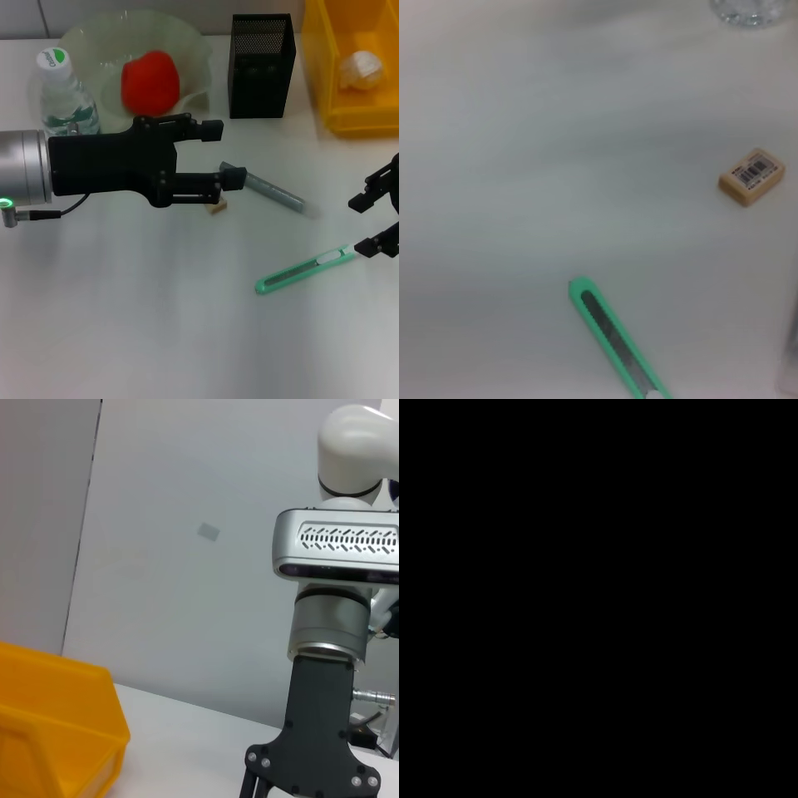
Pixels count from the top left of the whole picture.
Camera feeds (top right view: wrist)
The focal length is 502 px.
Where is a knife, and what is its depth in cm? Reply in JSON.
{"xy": [617, 336], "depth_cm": 26.4}
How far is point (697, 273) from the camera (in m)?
0.28
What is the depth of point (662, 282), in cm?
28.2
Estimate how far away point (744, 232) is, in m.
0.29
